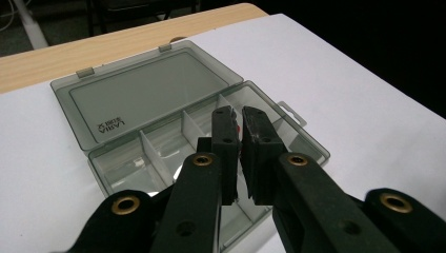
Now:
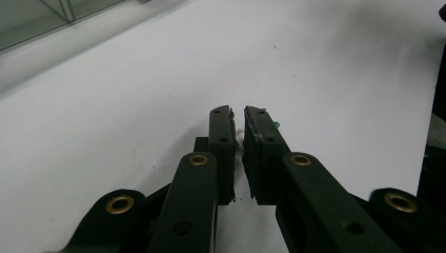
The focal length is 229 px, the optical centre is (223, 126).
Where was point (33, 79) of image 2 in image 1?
out of view
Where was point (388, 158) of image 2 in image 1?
out of view
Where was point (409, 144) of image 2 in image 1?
out of view
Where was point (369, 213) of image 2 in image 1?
on the gripper
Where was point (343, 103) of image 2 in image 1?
out of view
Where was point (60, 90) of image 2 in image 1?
out of view
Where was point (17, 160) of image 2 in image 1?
out of view
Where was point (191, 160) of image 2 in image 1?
on the gripper
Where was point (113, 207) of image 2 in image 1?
on the gripper
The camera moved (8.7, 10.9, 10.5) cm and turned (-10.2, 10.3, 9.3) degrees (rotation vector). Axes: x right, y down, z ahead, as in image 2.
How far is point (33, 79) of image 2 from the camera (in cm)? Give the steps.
Match in image 1: out of view, so can't triangulate
Estimated depth ≈ 11.1 cm
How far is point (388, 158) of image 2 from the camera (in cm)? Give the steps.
Match in image 1: out of view, so can't triangulate
Estimated depth ≈ 14.0 cm
